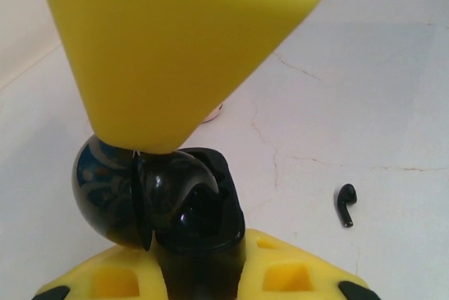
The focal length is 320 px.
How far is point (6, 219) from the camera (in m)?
0.319
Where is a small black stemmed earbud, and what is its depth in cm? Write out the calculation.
Location: (347, 197)
Edge pixels: (346, 184), (346, 227)
Span in the image = 227 - 184 = 43 px
Actual span ≈ 3.4 cm
Depth = focal length * actual span / span in the image = 320 * 3.4 / 43 = 25.3 cm
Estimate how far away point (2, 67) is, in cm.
56.4
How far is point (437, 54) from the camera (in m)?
0.359
